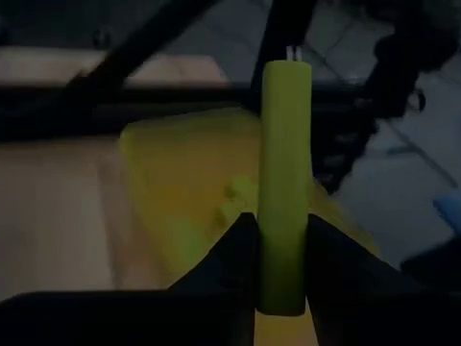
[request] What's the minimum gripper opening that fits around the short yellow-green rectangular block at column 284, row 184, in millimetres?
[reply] 16
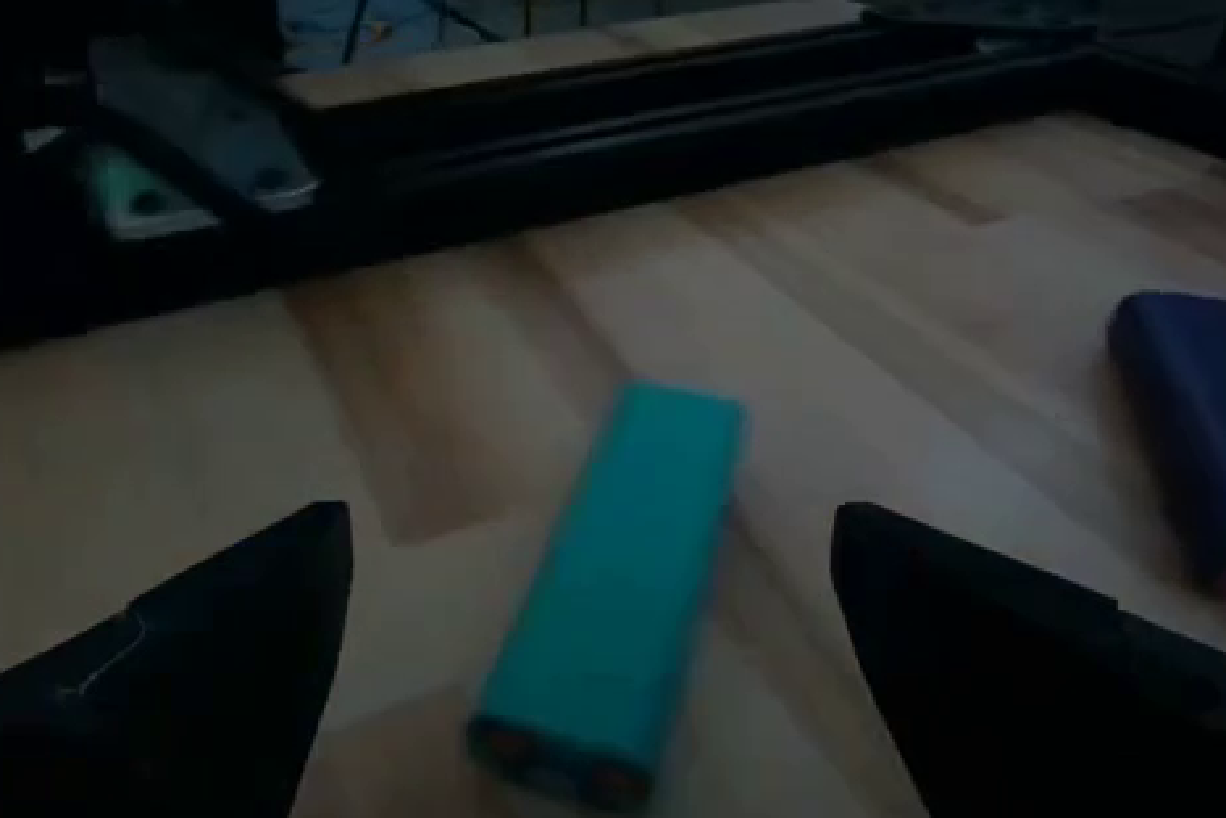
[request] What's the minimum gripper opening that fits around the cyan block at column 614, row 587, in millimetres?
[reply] 24
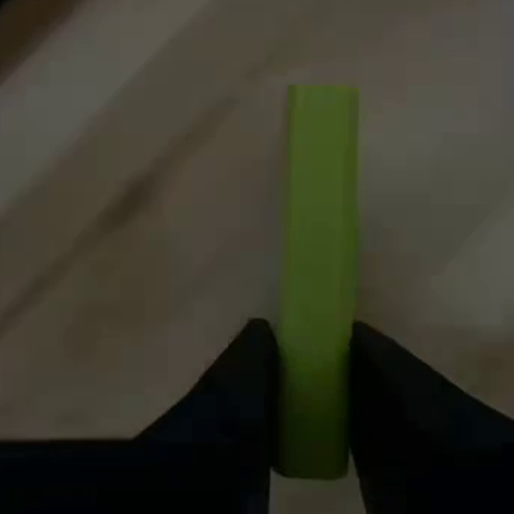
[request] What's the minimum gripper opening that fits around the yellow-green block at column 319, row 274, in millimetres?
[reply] 15
